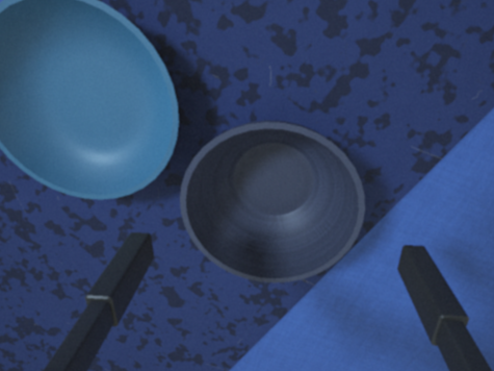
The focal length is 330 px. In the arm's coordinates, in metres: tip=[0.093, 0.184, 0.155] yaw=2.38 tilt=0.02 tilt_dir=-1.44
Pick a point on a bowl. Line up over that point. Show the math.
Bowl: pixel (273, 201)
Going straight down, the gripper lands at: (278, 177)
Gap right in the image ≈ -0.003 m
Gap up in the image ≈ -0.017 m
Image right, in the arm's axes = (cos(yaw), sin(yaw)) = (cos(2.38), sin(2.38)) = (-0.724, 0.690)
Image up, in the arm's axes = (-sin(yaw), cos(yaw)) = (-0.690, -0.724)
Move = gap right × image right + gap up × image up = -0.003 × (-0.724, 0.690) + (-0.017) × (-0.690, -0.724) = (0.014, 0.010) m
Goal = tip + move = (0.093, 0.184) + (0.014, 0.010) = (0.107, 0.194) m
Length of the move = √(0.014² + 0.010²) = 0.017 m
Lined up before the move (within 0.02 m)? 0.017 < 0.02, so yes
